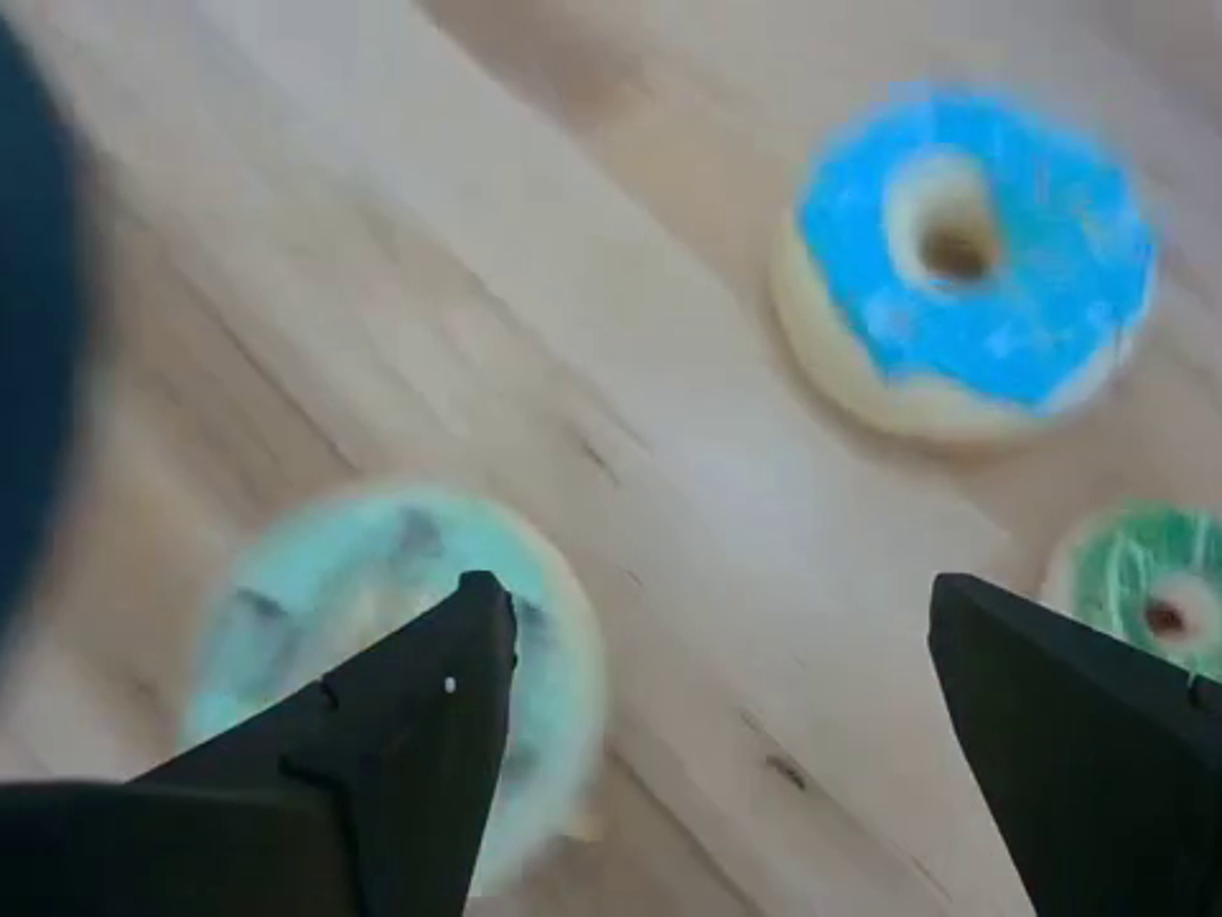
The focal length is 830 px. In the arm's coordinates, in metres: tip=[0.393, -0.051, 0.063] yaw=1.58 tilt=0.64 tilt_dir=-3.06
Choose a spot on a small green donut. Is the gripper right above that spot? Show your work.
Small green donut: pixel (1167, 576)
Going straight down, the gripper lands at: (712, 642)
Error right in the image ≈ 0.091 m
Error up in the image ≈ 0.012 m
Image right, in the arm's axes = (cos(yaw), sin(yaw)) = (cos(1.58), sin(1.58)) = (-0.009, 1.000)
Image up, in the arm's axes = (-sin(yaw), cos(yaw)) = (-1.000, -0.009)
Move = error right × image right + error up × image up = 0.091 × (-0.009, 1.000) + 0.012 × (-1.000, -0.009) = (-0.013, 0.091) m
Target = tip + move = (0.393, -0.051) + (-0.013, 0.091) = (0.380, 0.040) m
Length of the move = √((-0.013)² + 0.091²) = 0.092 m
Lined up (within 0.02 m)? 0.092 ≥ 0.02, so no
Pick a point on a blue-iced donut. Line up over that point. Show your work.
Blue-iced donut: pixel (963, 263)
Going straight down, the gripper lands at: (712, 642)
Error right in the image ≈ 0.056 m
Error up in the image ≈ 0.080 m
Image right, in the arm's axes = (cos(yaw), sin(yaw)) = (cos(1.58), sin(1.58)) = (-0.009, 1.000)
Image up, in the arm's axes = (-sin(yaw), cos(yaw)) = (-1.000, -0.009)
Move = error right × image right + error up × image up = 0.056 × (-0.009, 1.000) + 0.080 × (-1.000, -0.009) = (-0.081, 0.055) m
Target = tip + move = (0.393, -0.051) + (-0.081, 0.055) = (0.312, 0.004) m
Length of the move = √((-0.081)² + 0.055²) = 0.098 m
Lined up before the move (within 0.02 m)? 0.098 ≥ 0.02, so no
